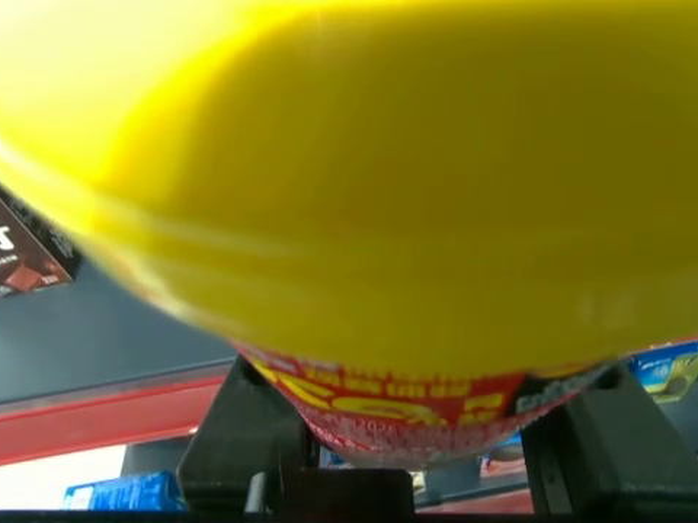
Which one is more in the foreground, the point at (455,499) or the point at (6,449)?
The closer one is the point at (6,449).
The point at (3,291) or the point at (458,487): which one is farther away from the camera?
The point at (458,487) is more distant.
distance from camera to the point at (131,417)? Measure in cm. No need to be exact.
Somewhere near 33cm.
how far the point at (458,487) from the point at (131,417)
Measure in cm. No need to be exact.
Looks like 45cm.
Depth to the point at (60,278), please. Measure in cm. No need to be exact.
I'd estimate 40cm.
What is the depth value of the point at (55,238)? Measure in cm. No need to be exact.
Close to 38cm.
How far is it from the point at (6,449) over to the point at (455,499)? Measure in cm. No need to be exact.
Roughly 50cm.
